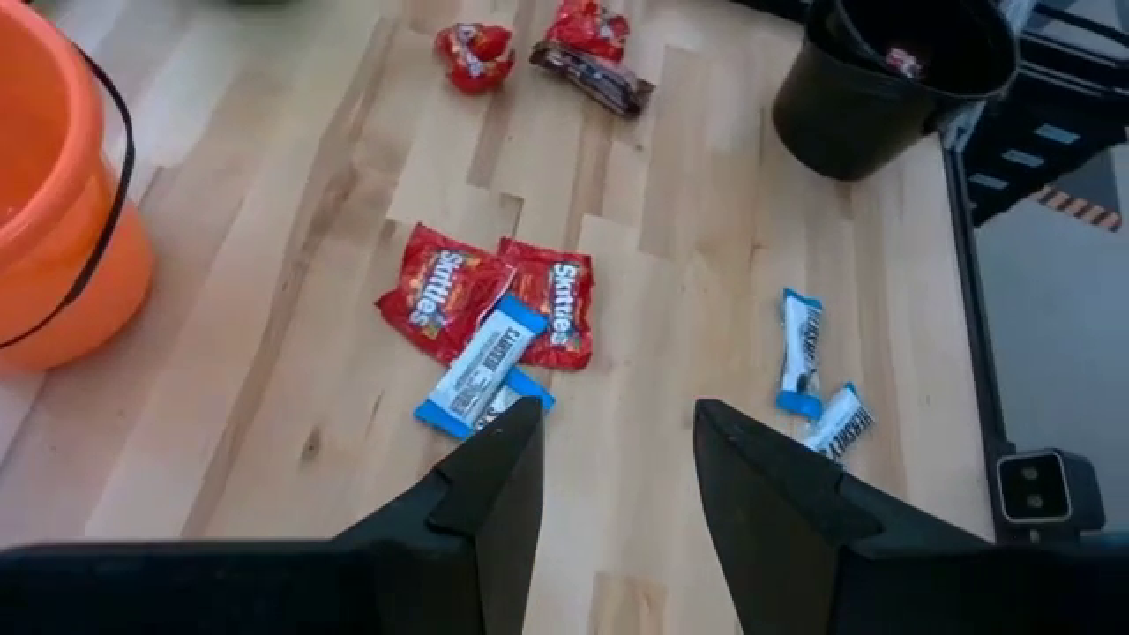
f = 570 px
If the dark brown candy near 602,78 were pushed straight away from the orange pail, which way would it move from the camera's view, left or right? right
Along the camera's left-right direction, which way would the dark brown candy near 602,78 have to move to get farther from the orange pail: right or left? right
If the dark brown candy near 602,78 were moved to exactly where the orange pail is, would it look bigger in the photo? yes
